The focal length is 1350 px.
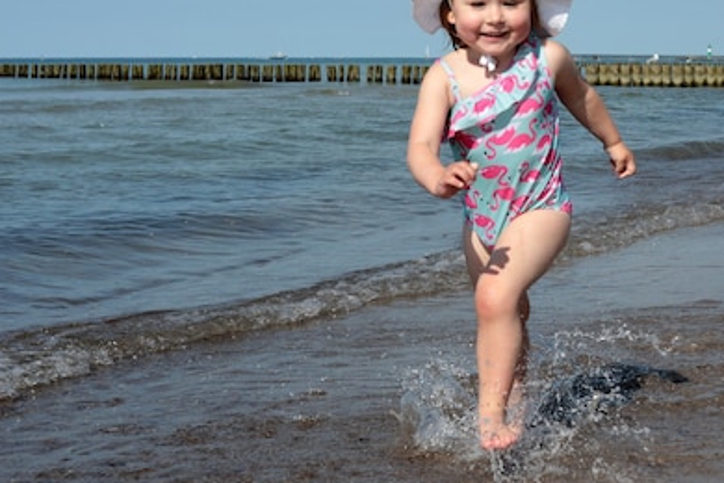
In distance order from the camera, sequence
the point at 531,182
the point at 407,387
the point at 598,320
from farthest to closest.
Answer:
the point at 598,320, the point at 407,387, the point at 531,182

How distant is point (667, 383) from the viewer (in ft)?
16.6

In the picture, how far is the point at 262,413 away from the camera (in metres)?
4.92

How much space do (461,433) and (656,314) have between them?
2.50 m

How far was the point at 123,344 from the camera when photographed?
20.8 ft

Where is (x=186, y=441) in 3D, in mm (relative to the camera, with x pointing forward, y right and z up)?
(4555, -589, -671)

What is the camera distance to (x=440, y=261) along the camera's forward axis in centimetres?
883

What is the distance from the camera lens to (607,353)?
5.74 metres

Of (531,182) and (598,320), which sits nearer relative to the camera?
(531,182)

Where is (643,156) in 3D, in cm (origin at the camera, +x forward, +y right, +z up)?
(2004, 418, 126)

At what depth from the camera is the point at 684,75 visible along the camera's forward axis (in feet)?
223

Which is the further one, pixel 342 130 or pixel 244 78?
pixel 244 78

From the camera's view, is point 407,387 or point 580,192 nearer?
point 407,387

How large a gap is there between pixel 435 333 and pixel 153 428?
201 centimetres

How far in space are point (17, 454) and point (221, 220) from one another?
7.26 meters

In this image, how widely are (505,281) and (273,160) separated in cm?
1434

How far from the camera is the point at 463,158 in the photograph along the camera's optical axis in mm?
4318

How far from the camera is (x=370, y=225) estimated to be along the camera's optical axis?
451 inches

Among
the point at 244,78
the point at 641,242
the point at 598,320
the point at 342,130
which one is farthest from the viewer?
the point at 244,78

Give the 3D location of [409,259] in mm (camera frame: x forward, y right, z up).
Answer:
(9244, 324, -121)

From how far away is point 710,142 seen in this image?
74.8ft

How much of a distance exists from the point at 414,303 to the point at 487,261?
308 centimetres

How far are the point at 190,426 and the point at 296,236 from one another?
6.00 metres
